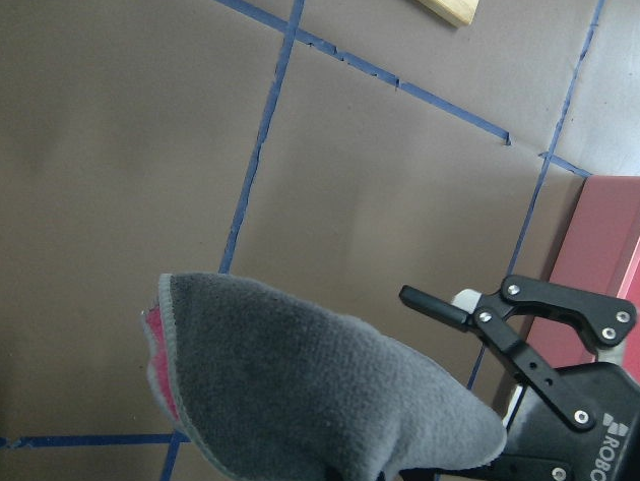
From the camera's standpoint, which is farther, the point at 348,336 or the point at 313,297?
the point at 313,297

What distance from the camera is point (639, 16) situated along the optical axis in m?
0.65

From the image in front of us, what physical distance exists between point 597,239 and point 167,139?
56.2cm

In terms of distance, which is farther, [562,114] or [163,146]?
[562,114]

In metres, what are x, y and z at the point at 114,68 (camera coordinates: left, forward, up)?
(0.156, 0.360, 0.130)

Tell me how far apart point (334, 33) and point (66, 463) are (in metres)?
0.45

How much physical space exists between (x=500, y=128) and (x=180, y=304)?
20.24 inches

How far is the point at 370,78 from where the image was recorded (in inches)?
18.41

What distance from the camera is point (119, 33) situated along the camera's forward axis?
0.36 m

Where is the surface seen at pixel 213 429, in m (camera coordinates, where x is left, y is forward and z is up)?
(0.032, 0.142, -0.057)

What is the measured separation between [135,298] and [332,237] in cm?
19.8

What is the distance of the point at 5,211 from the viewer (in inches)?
13.67

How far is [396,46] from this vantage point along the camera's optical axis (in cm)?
47.4

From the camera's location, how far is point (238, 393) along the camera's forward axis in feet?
0.47

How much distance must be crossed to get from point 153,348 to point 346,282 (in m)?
0.36

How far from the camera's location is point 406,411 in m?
0.14

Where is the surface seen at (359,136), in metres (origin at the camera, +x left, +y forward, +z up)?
(-0.039, 0.477, 0.104)

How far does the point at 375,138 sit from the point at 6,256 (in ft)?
1.12

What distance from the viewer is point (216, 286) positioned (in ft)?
0.52

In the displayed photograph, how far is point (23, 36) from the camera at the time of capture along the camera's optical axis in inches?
12.95

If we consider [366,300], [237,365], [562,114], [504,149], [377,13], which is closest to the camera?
[237,365]

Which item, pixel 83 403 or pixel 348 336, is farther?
pixel 83 403

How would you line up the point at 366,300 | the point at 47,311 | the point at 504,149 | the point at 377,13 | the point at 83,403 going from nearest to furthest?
the point at 47,311 → the point at 83,403 → the point at 377,13 → the point at 366,300 → the point at 504,149
